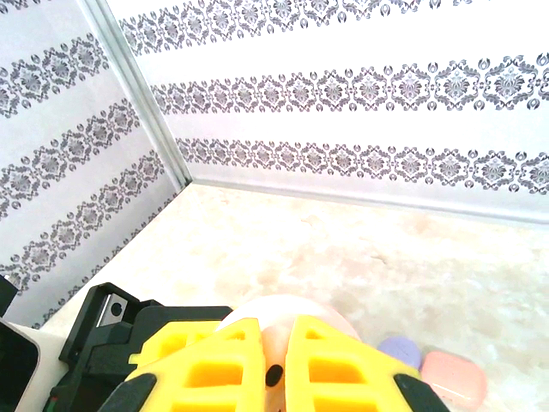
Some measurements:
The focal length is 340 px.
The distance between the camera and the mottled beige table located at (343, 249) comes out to 22 inches.
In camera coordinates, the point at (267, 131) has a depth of 27 inches.
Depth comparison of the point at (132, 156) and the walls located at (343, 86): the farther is the point at (132, 156).
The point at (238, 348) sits 3 inches from the camera.
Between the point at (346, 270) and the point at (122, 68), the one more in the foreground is the point at (346, 270).
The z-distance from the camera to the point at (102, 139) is 28 inches.
